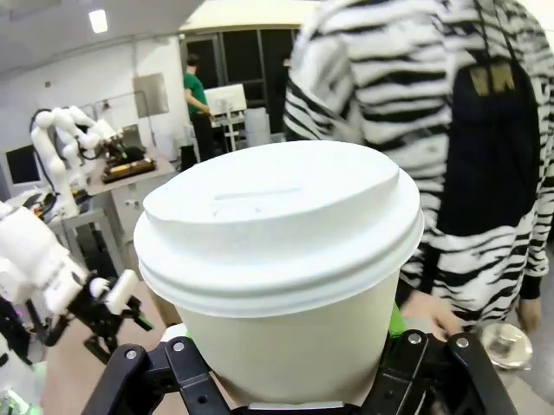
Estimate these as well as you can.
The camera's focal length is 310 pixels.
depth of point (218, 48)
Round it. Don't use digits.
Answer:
nineteen feet
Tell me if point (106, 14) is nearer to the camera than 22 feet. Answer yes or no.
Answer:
yes
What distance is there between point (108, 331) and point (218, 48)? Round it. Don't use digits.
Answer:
twenty-one feet
